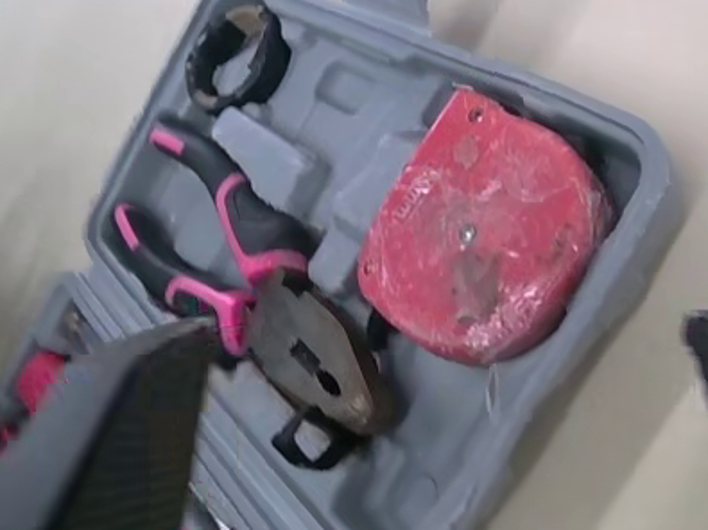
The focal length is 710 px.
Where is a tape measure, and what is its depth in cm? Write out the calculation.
Location: (484, 226)
Endpoints: (424, 347), (544, 127)
Span in pixels = √((544 − 424)² + (347 − 127)²) = 251 px
Real span ≈ 5.6 cm
Depth = focal length × real span / span in pixels = 710 × 5.6 / 251 = 15.8 cm
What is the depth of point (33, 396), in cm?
27.7
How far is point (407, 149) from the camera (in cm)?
18.5
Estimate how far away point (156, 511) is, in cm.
7.9
